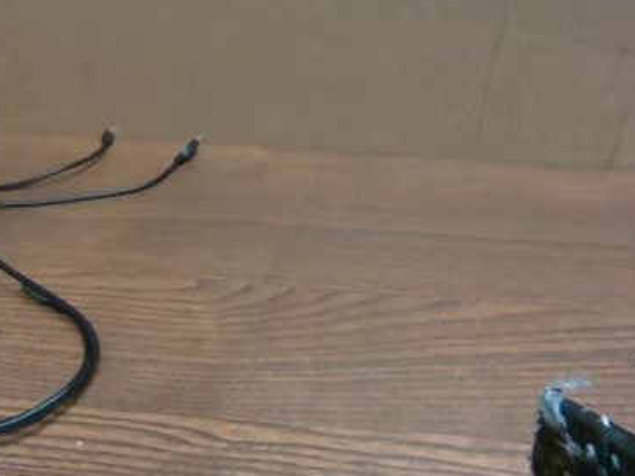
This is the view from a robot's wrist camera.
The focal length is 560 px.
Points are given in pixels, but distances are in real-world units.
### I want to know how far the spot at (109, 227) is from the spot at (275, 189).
15.8 centimetres

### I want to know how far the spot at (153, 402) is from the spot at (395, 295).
18.4 centimetres

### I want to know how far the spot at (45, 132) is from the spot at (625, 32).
61.5 centimetres

